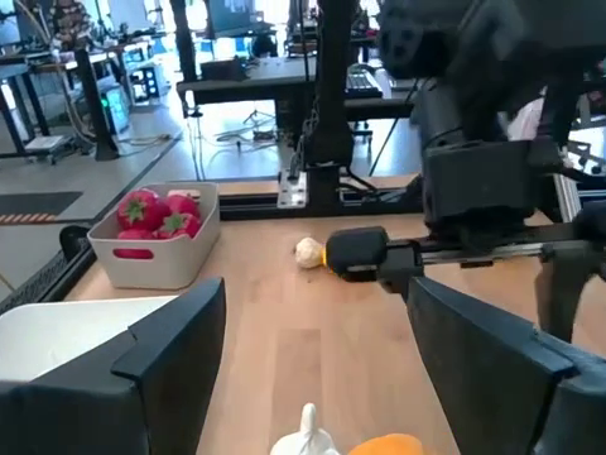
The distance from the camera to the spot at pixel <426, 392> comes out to thirty-eight centimetres.
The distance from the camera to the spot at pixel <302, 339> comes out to forty-five centimetres.
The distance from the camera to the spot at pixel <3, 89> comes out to three hundred fifty-four centimetres.
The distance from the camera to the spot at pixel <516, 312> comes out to forty-eight centimetres.
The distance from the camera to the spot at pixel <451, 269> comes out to fifty-five centimetres.
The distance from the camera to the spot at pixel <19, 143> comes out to three hundred sixty-seven centimetres.
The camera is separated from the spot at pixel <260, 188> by eighty centimetres.
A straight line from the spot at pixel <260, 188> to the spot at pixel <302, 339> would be forty-one centimetres long.
